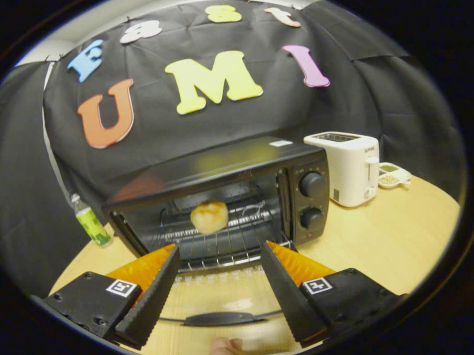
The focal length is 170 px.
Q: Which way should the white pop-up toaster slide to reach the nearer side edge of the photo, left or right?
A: Right.
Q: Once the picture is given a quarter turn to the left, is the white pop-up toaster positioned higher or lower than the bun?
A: Higher.
